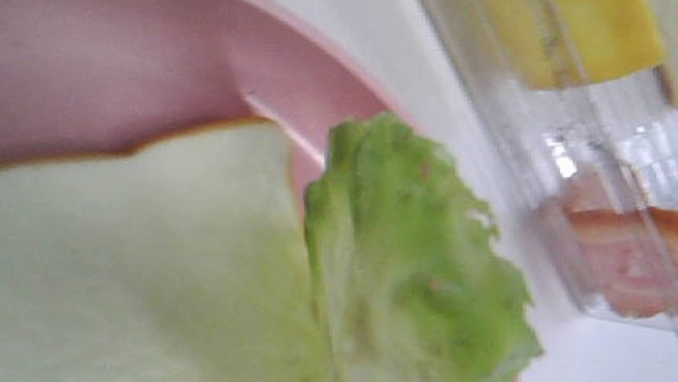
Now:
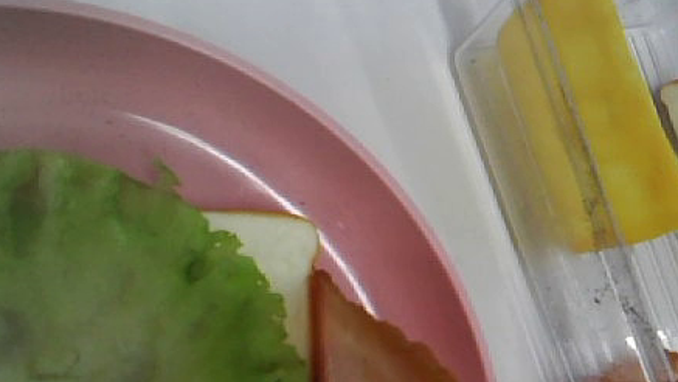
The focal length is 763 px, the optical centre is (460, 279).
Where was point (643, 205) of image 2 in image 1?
[608, 44]
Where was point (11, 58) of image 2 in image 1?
out of view
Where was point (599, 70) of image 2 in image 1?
out of view
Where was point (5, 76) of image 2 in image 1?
out of view
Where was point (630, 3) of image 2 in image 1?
out of view
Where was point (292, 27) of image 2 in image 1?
out of view
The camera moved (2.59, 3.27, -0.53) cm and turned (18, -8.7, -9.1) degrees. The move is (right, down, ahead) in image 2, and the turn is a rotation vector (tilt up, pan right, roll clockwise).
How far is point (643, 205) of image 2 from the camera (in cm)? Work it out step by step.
Same point in image 1: (608, 44)
Lens distortion: small
With the camera's turn undone = (608, 44) rotated by (-18, 8.7, 9.1) degrees = (741, 321)
Parallax in y = 321 − 205 = 116 px
Pixels from centre = 321 − 279 = 42 px
Depth = (focal length × move down − pixels from centre × move ahead) ÷ parallax = (763 × 3.27 − 42 × (-0.53)) ÷ 116 = (2495.01 − (-22.26)) ÷ 116 = 2517.27 ÷ 116 = 21.7 cm
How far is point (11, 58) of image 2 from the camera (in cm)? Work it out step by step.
Same point in image 1: out of view, so can't triangulate
Depth ≈ 17.3 cm
